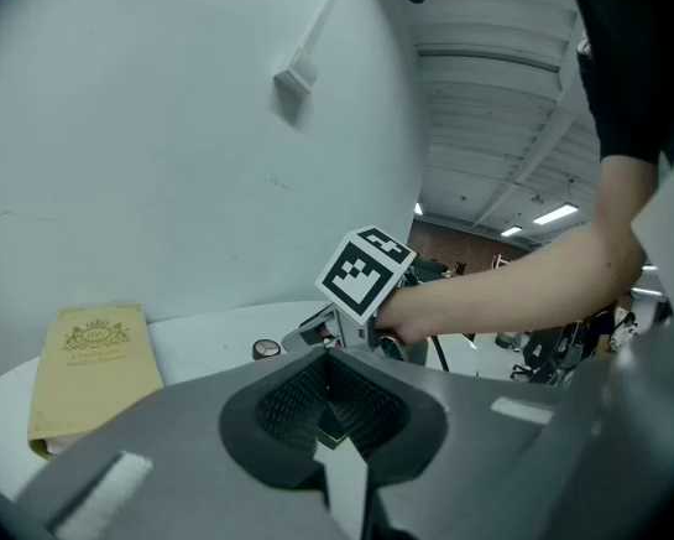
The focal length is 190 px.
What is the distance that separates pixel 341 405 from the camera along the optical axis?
0.309 feet

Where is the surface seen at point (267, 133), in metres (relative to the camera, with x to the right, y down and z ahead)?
(-0.148, -0.296, 0.331)

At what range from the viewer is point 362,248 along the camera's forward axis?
0.172 m

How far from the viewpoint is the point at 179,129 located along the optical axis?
19.5 centimetres

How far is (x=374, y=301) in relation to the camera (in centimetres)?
16.9

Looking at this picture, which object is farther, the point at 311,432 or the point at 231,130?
the point at 231,130

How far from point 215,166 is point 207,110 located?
0.338ft

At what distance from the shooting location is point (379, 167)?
0.852 metres

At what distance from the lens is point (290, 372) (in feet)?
0.262

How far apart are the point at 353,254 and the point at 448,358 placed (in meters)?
0.478

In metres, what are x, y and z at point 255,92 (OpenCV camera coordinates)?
(-0.161, -0.357, 0.264)

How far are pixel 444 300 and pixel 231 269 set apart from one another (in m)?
0.403

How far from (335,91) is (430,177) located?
374.8cm

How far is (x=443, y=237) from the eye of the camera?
499.4cm

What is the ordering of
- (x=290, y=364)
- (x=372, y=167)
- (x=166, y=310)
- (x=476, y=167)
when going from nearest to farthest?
(x=290, y=364) < (x=166, y=310) < (x=372, y=167) < (x=476, y=167)

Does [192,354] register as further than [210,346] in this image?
No

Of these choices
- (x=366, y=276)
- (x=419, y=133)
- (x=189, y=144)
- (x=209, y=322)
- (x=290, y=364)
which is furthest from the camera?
(x=419, y=133)

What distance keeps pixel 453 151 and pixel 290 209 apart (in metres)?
3.000

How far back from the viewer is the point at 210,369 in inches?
9.15

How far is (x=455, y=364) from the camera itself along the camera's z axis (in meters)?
0.427

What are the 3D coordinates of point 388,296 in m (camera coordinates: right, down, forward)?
(0.055, 0.028, 0.194)

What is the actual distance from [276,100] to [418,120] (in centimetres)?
150.1

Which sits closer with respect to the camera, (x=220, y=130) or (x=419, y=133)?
(x=220, y=130)
